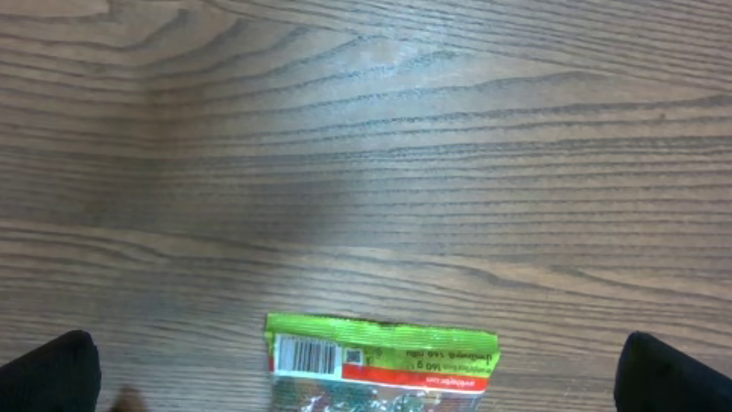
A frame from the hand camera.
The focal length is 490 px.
Tell me which way, left or right, the TCP should go for the barcode at (306,356). Use a full sentence.
The lateral correction needed for the barcode at (306,356) is to the left.

What lateral and vertical jog brings the TCP onto the line toward the packet at (380,382)? Use a full sentence.
The sideways and vertical offset from the gripper's axis to the packet at (380,382) is 1.9 centimetres to the right and 17.0 centimetres down.

remaining TCP advance to the barcode at (306,356)? Use a full sentence.
Looking down the gripper's axis, the fingertips are behind the barcode at (306,356) by 14.9 centimetres.

